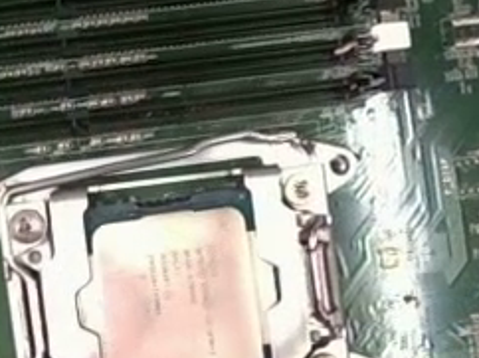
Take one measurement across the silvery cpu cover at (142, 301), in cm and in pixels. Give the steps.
Real size ≈ 8.2 cm
Edge pixels: (13, 321), (334, 272)
Size in pixels = sqrt((334 - 13)^2 + (321 - 272)^2) = 325 px
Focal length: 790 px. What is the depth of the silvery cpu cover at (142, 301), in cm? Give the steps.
Depth = focal length * real size / size in pixels = 790 * 8.2 / 325 = 19.9 cm
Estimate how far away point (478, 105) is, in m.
0.210
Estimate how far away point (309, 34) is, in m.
0.204
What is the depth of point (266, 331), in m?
0.197
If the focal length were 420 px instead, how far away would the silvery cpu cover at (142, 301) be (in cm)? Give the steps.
Depth = focal length * real size / size in pixels = 420 * 8.2 / 325 = 10.6 cm
